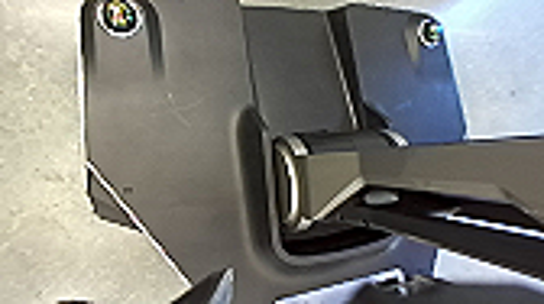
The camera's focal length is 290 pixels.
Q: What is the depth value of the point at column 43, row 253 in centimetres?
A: 61.8
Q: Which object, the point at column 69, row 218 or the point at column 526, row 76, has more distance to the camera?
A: point at column 526, row 76
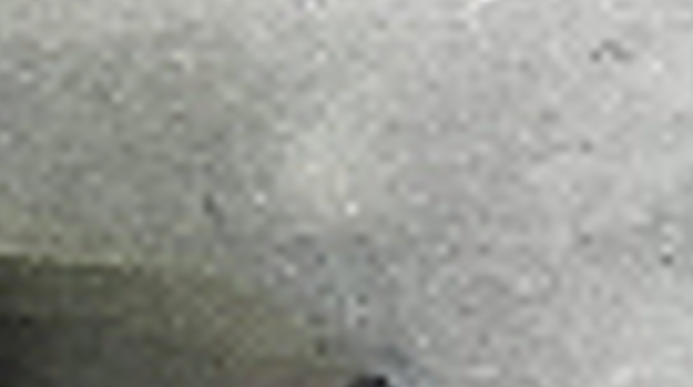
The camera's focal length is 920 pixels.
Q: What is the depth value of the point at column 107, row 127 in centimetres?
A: 52.4
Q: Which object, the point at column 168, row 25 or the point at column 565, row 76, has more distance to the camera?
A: point at column 168, row 25
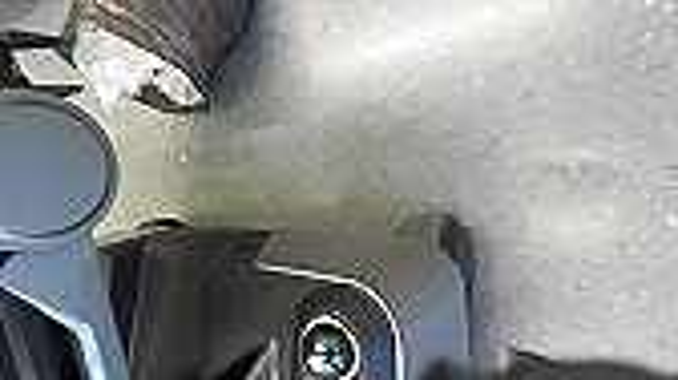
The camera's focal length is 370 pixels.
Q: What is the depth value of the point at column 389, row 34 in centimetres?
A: 55.0
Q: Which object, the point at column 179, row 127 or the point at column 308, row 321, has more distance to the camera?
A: point at column 179, row 127
